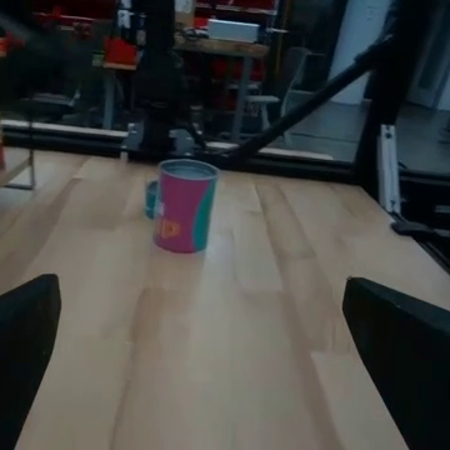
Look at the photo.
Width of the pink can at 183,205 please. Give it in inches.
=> around 2.2 in
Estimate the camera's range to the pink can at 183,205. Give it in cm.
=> around 40.6 cm
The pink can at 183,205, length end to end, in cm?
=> around 9.9 cm
